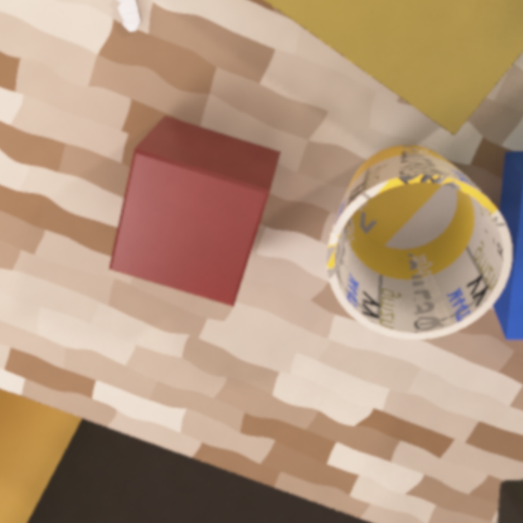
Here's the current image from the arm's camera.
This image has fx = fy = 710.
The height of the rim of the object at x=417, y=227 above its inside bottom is 56 mm.
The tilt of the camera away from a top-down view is 26°.
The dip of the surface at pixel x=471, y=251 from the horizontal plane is 83°.
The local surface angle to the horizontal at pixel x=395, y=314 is 84°.
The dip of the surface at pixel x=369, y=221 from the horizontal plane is 1°.
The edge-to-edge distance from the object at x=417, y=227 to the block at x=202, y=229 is 24 mm.
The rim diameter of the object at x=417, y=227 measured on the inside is 55 mm.
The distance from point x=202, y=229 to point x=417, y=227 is 93 mm.
